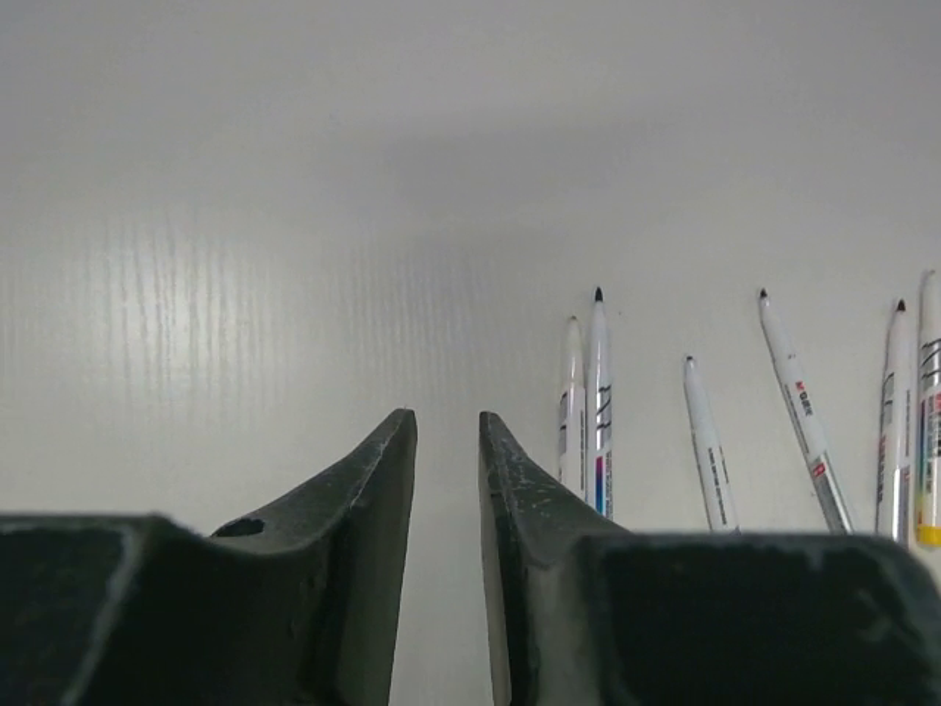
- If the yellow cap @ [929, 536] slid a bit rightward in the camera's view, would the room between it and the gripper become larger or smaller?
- Larger.
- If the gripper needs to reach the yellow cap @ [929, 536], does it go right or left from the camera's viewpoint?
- Right.
